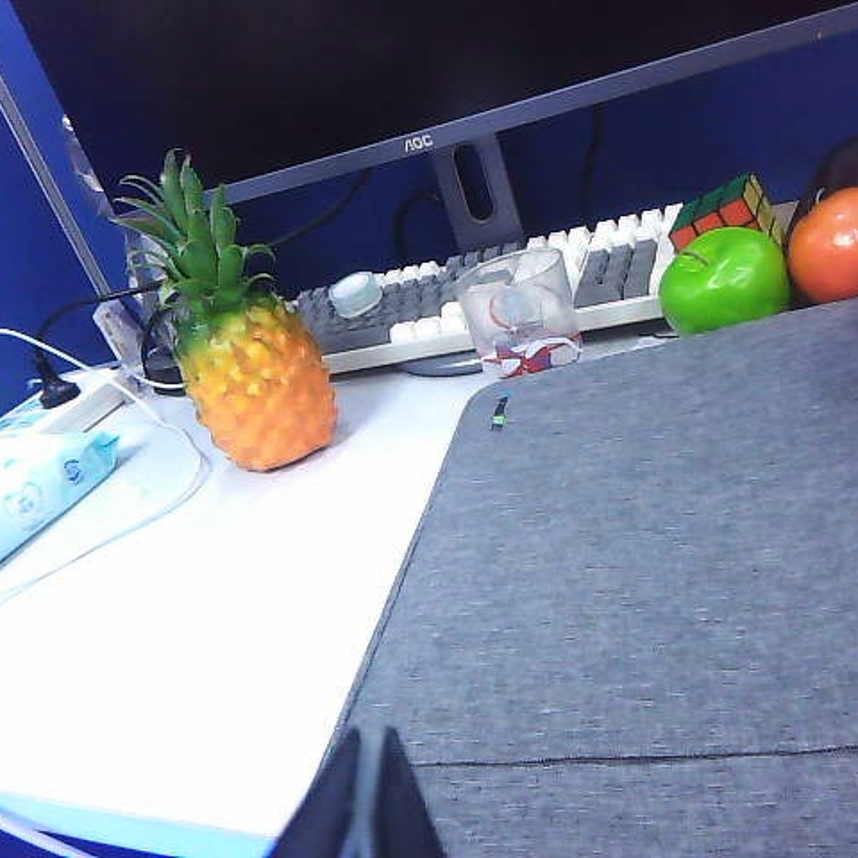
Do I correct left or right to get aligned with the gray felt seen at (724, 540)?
right
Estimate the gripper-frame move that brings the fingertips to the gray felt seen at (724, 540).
right 0.125 m; down 0.145 m; forward 0.215 m
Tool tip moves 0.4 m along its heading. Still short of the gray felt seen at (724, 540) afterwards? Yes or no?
no
